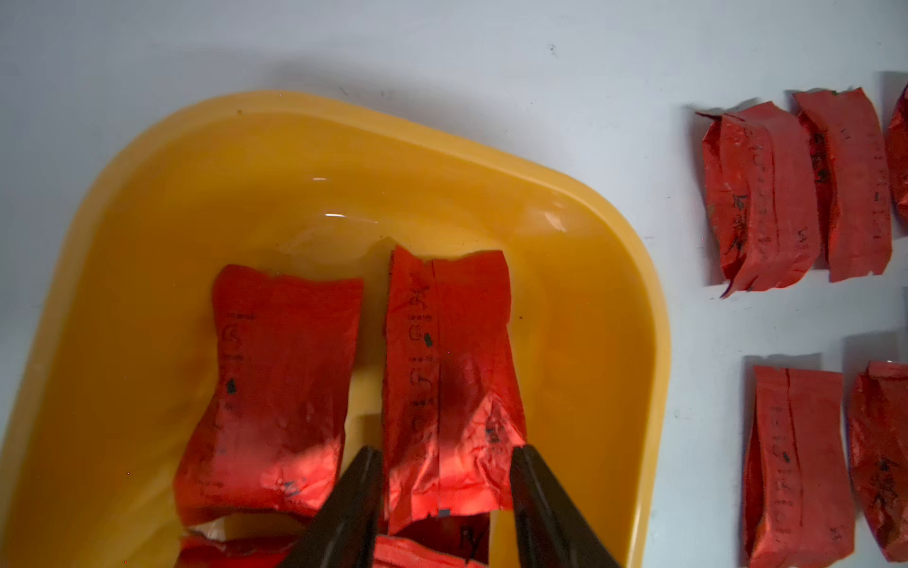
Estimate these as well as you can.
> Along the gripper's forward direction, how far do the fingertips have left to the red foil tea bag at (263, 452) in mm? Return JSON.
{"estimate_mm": 12}
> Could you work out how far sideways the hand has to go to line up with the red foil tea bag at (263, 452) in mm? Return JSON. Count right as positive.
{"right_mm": -66}
